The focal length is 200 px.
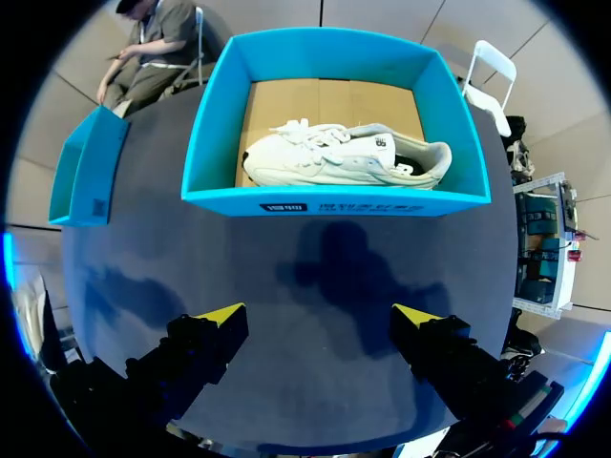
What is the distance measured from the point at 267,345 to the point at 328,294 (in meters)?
0.145

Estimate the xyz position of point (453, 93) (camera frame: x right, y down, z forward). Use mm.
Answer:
(218, -229, 207)

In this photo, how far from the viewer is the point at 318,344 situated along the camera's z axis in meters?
0.310

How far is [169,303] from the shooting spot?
30.3cm

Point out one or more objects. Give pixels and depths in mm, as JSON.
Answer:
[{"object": "white sneaker", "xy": [344, 157], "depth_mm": 216}]

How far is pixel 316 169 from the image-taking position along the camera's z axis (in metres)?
0.238

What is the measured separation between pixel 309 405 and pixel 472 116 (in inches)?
31.08

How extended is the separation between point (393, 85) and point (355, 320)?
483mm

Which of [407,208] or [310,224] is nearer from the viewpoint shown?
[407,208]

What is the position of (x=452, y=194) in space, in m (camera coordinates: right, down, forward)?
(0.149, -0.045, 0.186)

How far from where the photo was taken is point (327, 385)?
1.003 feet

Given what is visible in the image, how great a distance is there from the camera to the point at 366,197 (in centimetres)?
19.4

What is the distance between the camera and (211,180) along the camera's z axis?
0.230 meters

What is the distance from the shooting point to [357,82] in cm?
32.9

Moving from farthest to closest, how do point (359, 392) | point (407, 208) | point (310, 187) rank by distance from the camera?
point (359, 392) > point (407, 208) > point (310, 187)

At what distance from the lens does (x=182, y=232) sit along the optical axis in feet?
1.022

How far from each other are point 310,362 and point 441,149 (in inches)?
15.49

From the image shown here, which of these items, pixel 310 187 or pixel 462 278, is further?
pixel 462 278
